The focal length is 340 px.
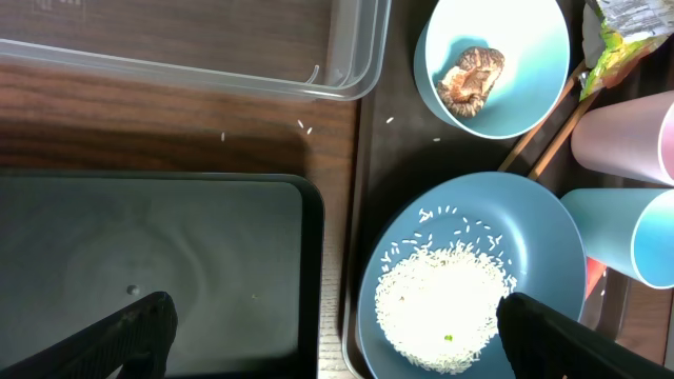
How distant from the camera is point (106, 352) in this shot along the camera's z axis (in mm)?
67

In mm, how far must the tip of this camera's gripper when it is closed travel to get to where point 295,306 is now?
200

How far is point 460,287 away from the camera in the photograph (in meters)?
0.31

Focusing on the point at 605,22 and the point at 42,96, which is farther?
the point at 605,22

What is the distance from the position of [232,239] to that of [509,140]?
9.97 inches

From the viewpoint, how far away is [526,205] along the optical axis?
11.23 inches

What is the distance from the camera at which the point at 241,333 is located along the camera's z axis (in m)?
0.27

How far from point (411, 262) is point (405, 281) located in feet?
0.06

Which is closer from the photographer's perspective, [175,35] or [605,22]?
[175,35]

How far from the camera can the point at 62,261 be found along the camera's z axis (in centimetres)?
23.9

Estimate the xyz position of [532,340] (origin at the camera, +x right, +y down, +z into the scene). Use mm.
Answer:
(46, 36, 81)

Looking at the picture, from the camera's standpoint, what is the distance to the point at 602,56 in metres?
0.27

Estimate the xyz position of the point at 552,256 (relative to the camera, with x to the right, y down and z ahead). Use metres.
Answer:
(0.189, 0.059, 0.301)

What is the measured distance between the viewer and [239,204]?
26.2 cm

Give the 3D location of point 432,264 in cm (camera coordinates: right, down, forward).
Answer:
(8.1, 6.5, 29.9)

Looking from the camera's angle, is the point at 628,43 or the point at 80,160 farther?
the point at 628,43

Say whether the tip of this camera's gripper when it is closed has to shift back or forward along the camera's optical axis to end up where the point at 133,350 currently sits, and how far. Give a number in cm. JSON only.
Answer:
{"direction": "back", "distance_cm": 2.0}

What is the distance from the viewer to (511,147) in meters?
0.31

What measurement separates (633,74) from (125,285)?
0.49 metres

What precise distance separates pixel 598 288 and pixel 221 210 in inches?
15.07

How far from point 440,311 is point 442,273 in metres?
0.04

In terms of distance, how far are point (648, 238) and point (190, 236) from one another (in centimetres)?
36.7

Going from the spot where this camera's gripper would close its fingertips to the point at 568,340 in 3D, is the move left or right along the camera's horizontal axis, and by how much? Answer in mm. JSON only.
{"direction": "right", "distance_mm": 47}

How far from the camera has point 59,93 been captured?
0.745 ft

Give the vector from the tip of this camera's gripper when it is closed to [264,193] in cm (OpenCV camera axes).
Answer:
(-5.7, -3.2, 17.0)
